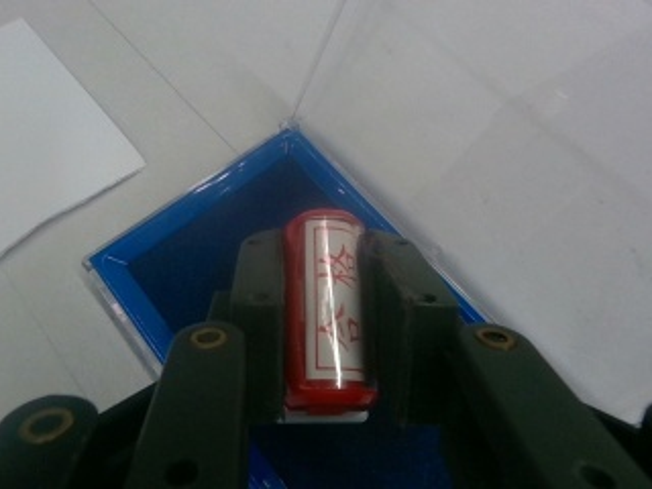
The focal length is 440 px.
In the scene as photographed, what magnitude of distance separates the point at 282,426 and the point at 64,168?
0.124 metres

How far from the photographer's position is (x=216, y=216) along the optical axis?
142 millimetres

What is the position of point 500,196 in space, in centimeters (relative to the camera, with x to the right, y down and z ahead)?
(6.7, -1.8, 17.8)

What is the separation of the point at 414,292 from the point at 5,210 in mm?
151

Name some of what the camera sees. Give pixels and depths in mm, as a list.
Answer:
- red cylinder stamp (327, 306): 87 mm
- blue tray-like box (190, 253): 137 mm

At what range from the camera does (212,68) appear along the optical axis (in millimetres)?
187

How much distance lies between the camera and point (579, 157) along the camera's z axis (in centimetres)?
19.0

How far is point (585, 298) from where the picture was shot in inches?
6.48

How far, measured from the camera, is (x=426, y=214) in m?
0.170

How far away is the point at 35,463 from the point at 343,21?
210mm

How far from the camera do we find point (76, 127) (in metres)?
0.167

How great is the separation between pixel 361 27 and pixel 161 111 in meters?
0.100

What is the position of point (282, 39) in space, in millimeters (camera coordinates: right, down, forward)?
(-20, -92, 198)

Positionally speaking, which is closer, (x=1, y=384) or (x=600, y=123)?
(x=1, y=384)

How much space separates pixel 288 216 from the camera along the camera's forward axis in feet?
0.485

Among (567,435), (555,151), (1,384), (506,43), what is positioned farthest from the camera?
(506,43)

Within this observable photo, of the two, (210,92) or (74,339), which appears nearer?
(74,339)

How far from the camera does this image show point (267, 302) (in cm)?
7.5
